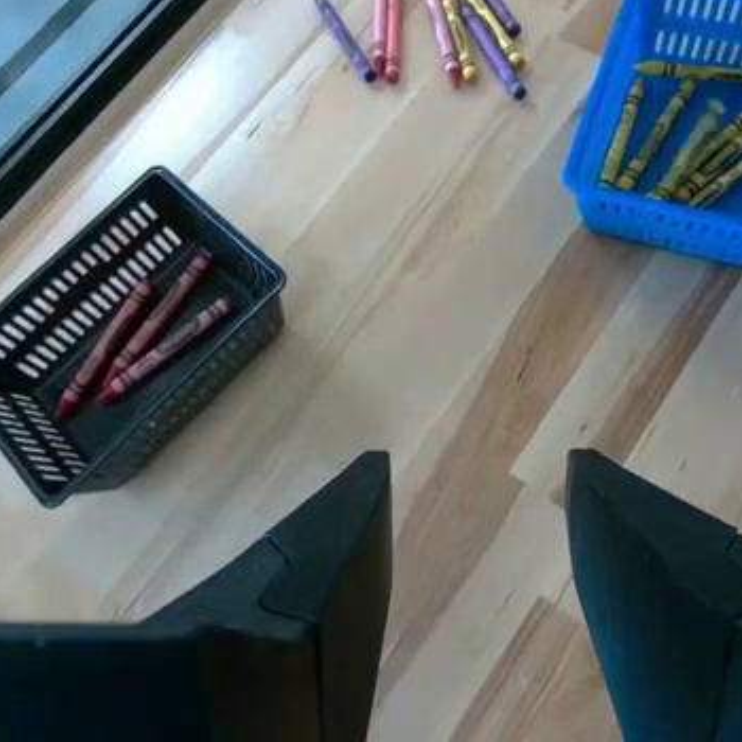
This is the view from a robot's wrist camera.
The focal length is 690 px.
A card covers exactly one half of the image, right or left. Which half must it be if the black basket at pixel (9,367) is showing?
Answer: right
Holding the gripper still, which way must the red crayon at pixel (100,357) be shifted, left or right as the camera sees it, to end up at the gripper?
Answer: right
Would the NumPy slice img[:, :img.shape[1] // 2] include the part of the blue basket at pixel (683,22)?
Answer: no
